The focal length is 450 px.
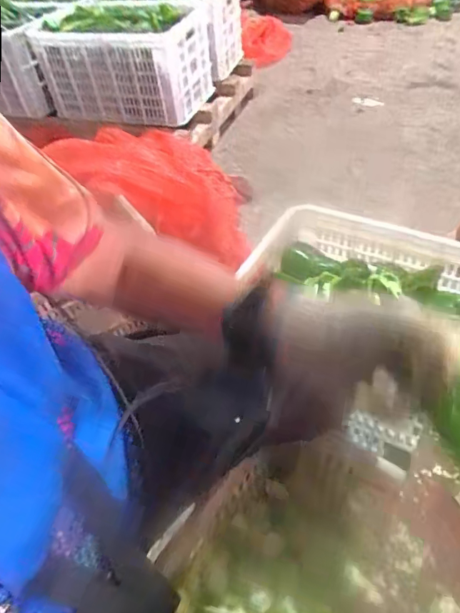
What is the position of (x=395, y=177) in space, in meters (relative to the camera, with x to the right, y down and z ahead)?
(0.551, -0.429, 1.475)

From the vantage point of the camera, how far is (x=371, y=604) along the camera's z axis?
38.8cm

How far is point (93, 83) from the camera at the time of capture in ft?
4.552

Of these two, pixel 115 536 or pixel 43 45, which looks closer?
pixel 115 536

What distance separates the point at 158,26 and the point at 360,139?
81.8 centimetres

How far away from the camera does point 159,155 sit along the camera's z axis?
109.2 centimetres

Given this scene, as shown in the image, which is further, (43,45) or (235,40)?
(235,40)

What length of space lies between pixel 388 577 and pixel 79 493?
27.9 centimetres

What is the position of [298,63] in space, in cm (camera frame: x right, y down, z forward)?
(31.6, -112.6, 204.6)

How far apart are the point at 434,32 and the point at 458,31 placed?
114mm

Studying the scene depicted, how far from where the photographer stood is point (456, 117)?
1.623m

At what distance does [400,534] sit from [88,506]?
0.933ft

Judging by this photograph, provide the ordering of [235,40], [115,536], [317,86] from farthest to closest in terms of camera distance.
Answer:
1. [317,86]
2. [235,40]
3. [115,536]

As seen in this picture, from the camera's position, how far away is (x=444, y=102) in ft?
5.628

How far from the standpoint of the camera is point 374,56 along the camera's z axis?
6.651ft

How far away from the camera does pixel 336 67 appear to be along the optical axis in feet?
6.655

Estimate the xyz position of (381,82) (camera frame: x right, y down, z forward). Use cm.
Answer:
(64.2, -95.2, 187.6)

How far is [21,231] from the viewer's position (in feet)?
0.906

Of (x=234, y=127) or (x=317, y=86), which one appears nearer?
(x=234, y=127)

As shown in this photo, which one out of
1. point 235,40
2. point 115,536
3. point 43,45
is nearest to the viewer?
point 115,536

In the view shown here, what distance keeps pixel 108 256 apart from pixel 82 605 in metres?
0.282

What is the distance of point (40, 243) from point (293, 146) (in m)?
1.509

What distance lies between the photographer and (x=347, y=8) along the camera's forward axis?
2341 mm
